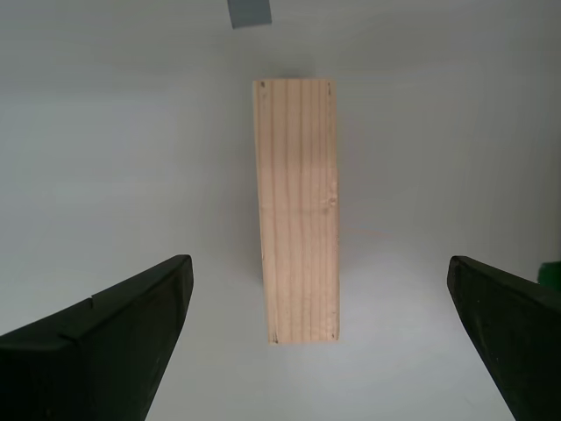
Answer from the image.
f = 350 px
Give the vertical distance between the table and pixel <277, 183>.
Approx. 0.062 m

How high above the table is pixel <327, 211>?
Approx. 0.062 m

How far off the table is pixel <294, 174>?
Approx. 0.062 m

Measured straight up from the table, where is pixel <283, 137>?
Approx. 0.062 m

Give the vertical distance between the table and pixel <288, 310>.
Approx. 0.062 m

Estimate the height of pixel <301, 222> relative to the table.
Approx. 0.061 m

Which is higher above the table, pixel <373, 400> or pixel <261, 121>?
Pixel <261, 121>

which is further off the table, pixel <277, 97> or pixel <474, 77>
Pixel <277, 97>

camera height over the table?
Approx. 0.213 m

